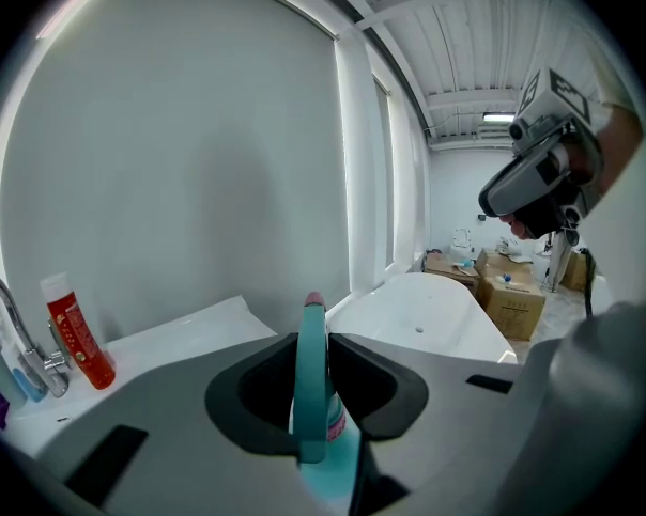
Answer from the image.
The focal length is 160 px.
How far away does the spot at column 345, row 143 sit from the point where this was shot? Around 35.3 in.
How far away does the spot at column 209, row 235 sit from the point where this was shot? Around 17.5 in.
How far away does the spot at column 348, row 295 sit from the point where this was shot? Around 45.4 in.
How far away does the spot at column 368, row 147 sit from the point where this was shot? Around 33.0 in.
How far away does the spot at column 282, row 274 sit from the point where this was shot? Around 27.3 in.
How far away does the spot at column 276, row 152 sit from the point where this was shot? Around 22.7 in.
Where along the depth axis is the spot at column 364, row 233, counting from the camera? Around 39.4 in.
